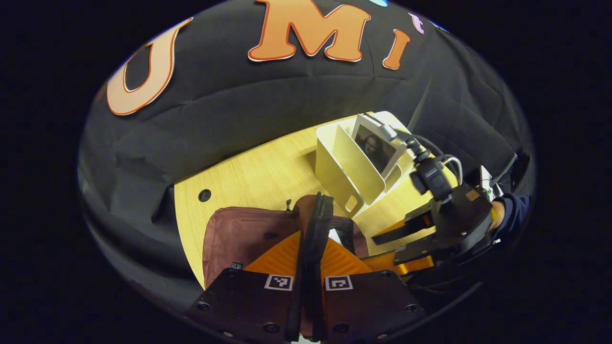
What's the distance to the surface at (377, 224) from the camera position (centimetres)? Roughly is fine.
Around 40 cm.

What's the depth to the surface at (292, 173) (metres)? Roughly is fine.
The surface at (292, 173) sits about 0.52 m away.

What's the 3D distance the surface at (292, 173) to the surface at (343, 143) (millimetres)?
About 206 mm apart.

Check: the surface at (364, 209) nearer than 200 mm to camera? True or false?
false

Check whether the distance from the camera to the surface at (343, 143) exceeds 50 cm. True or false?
false

